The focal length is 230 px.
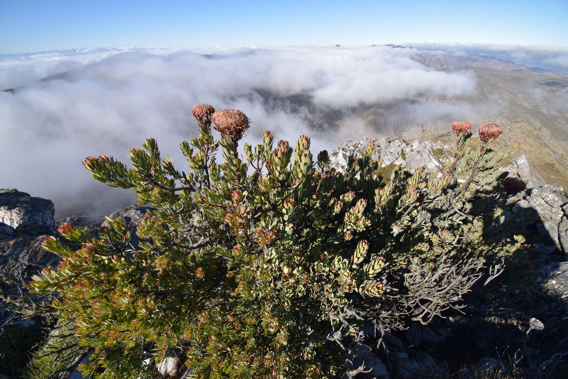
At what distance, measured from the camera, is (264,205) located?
120 inches

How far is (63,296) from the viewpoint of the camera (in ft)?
12.3

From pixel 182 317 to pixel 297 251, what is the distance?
185cm

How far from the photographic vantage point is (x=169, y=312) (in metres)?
2.89

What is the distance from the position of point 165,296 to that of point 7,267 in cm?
1323

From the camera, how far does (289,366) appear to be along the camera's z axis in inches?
123

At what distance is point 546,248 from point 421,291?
12957 mm

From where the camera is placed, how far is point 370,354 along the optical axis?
5.30 metres

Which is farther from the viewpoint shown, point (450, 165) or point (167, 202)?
point (450, 165)

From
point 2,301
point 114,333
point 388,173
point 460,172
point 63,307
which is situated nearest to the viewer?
point 114,333

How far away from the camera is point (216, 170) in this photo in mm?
3404

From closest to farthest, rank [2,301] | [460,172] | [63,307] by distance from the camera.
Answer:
[63,307] → [460,172] → [2,301]

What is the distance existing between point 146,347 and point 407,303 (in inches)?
229

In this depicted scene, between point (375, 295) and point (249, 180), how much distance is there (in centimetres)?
233

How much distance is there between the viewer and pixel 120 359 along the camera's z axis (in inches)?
116

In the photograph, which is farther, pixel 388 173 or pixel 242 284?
pixel 388 173

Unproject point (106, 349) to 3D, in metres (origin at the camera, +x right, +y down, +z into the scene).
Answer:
(-2.30, 2.07, 2.96)

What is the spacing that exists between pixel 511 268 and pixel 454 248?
2.22m

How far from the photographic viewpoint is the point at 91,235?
103 inches

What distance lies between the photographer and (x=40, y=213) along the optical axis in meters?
16.3

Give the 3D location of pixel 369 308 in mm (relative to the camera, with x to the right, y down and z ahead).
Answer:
(1953, 2709, 5230)

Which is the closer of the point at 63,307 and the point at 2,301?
the point at 63,307

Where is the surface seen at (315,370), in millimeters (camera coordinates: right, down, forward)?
(454, 2590, 3277)
